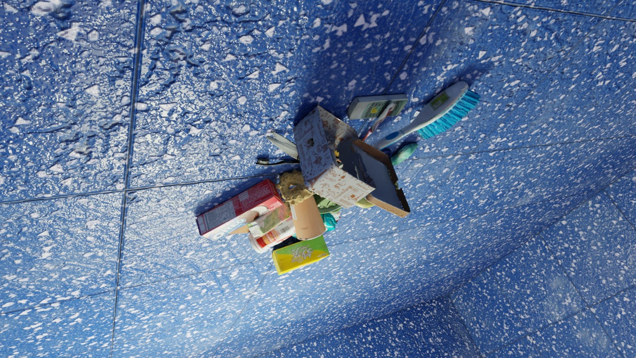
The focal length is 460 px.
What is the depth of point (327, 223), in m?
1.297
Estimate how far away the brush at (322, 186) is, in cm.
109.1
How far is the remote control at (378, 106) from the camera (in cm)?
98.1
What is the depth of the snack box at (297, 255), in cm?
141.8
